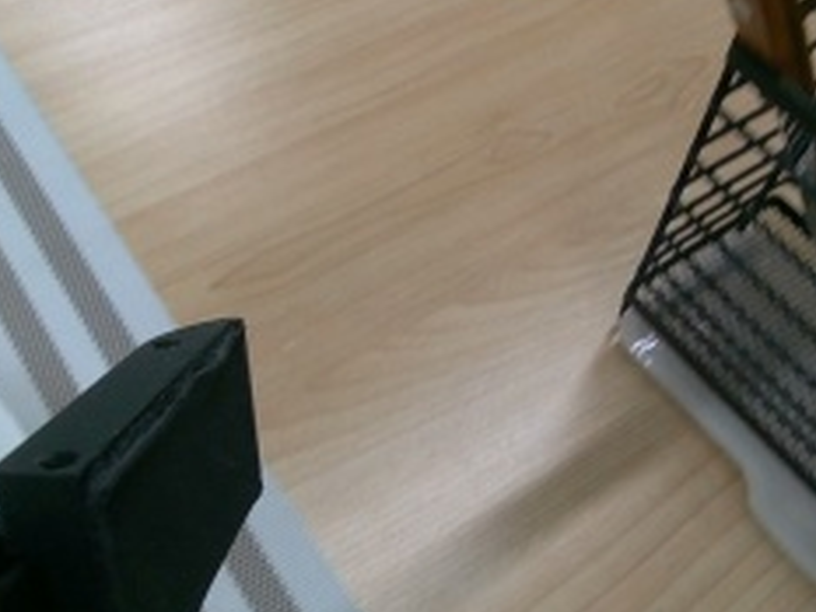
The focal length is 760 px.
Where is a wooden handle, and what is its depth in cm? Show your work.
Location: (775, 33)
Endpoints: (737, 29), (801, 13)
Size in pixels = sqrt((801 - 737)**2 + (29 - 13)**2) = 66 px
True size ~ 1.4 cm
Depth = focal length * true size / size in pixels = 760 * 1.4 / 66 = 16.1 cm
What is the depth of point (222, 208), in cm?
29.7
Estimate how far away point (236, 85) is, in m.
0.330
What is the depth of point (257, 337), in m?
0.271
